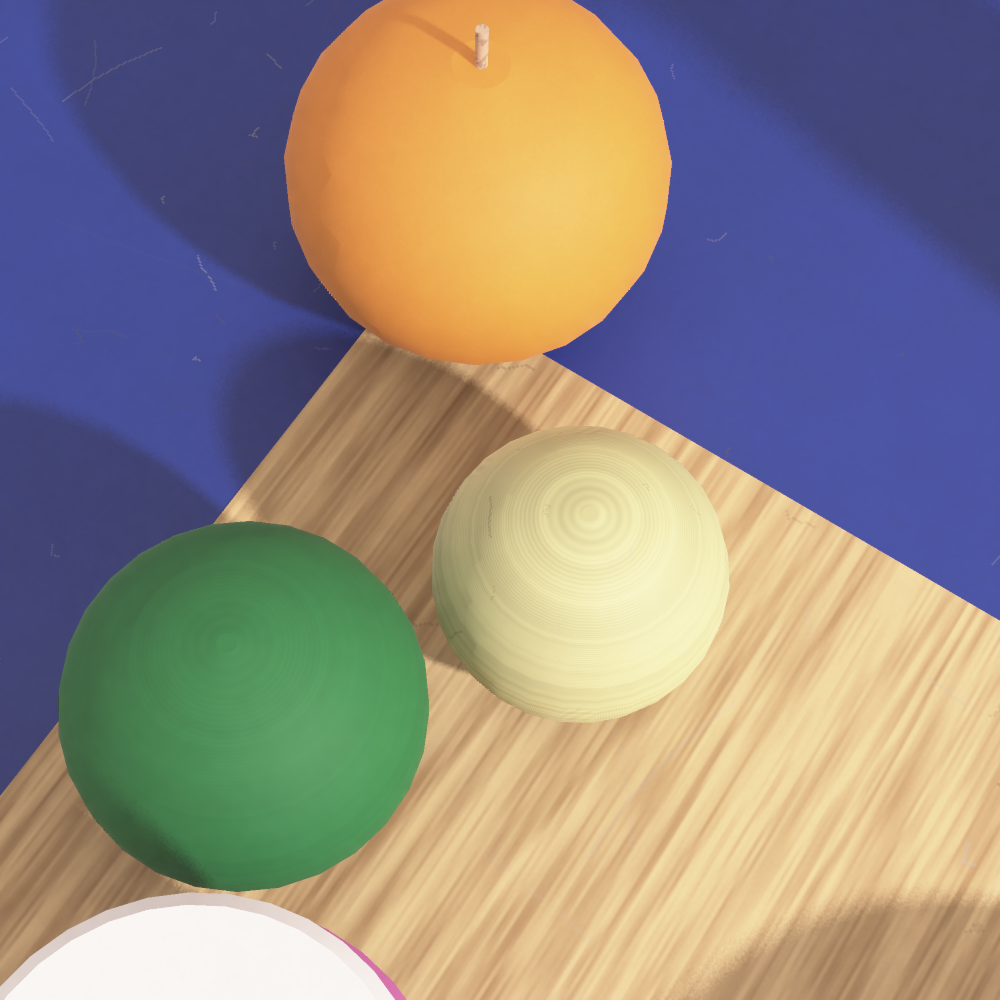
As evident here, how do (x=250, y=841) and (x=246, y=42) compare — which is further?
(x=246, y=42)

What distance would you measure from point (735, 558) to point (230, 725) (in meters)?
0.128

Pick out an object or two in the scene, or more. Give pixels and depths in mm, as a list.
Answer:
- ball [580, 573]: 332 mm

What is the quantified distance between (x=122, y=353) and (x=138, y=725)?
121 mm

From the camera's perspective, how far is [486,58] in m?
0.351

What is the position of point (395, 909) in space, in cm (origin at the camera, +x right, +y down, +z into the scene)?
(-2.0, 7.9, 36.2)

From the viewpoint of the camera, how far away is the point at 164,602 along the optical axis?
1.044 feet

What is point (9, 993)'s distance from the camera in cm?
23.3

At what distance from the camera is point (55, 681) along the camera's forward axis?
379 millimetres

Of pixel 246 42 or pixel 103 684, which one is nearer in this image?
pixel 103 684

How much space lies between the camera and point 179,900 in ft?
0.784

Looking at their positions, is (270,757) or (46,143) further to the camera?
(46,143)

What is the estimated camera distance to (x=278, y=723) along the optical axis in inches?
12.24

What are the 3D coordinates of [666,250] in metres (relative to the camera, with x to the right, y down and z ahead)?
(0.037, -0.056, 0.424)

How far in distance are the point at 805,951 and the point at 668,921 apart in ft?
0.087

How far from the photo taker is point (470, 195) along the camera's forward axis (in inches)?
13.79

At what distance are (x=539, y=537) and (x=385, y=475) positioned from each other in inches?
2.87

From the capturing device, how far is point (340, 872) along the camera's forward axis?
0.364 metres
